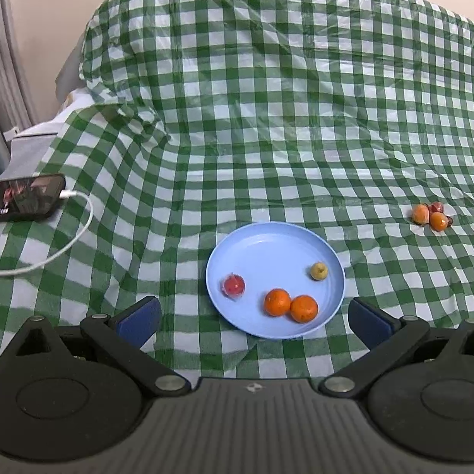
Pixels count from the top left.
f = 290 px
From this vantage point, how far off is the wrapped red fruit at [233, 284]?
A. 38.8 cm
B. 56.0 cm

A. 38.8 cm

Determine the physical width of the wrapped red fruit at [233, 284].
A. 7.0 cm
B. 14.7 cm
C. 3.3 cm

C. 3.3 cm

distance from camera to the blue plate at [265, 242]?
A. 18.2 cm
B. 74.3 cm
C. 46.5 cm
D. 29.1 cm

C. 46.5 cm

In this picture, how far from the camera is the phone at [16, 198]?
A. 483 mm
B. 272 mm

B. 272 mm

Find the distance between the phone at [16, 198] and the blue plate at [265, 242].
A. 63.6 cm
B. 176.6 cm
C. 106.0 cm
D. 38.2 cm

D. 38.2 cm

